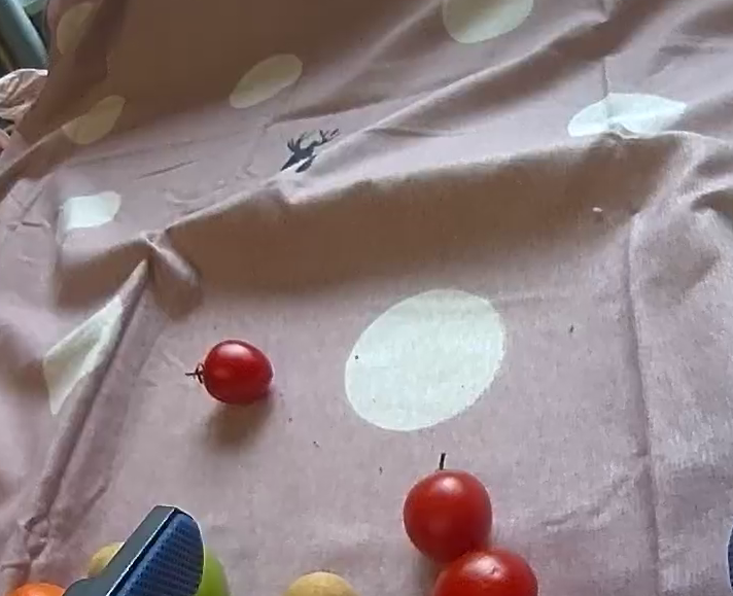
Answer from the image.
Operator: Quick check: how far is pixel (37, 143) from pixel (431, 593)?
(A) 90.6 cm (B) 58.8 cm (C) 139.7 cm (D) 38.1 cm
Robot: B
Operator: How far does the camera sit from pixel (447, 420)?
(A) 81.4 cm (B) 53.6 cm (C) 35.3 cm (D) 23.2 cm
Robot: D
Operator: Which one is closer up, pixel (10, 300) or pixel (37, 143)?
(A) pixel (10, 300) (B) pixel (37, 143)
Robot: A
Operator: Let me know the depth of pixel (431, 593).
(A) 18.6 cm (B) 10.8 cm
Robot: A
